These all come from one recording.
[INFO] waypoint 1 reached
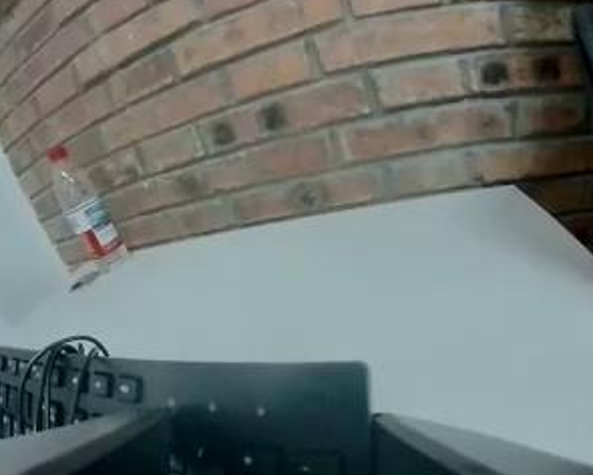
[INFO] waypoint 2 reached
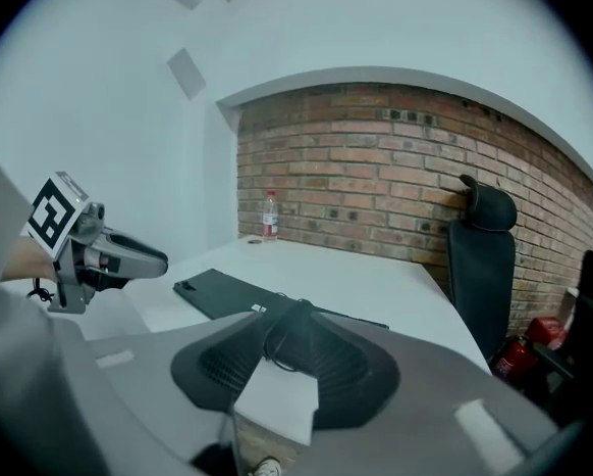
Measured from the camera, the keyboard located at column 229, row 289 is 0.300 meters away.
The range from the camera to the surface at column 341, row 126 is 0.526 meters.
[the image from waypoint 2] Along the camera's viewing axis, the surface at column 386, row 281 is 0.405 meters out.
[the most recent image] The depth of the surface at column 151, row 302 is 0.242 meters.
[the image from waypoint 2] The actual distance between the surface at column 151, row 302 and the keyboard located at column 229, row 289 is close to 0.181 meters.
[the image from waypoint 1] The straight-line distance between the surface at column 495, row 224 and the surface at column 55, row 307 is 0.644 meters.
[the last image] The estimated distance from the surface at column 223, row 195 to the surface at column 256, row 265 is 0.444 meters.
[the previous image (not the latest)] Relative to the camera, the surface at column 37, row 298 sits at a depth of 0.533 meters.
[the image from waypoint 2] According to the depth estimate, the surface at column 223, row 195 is 0.704 meters from the camera.
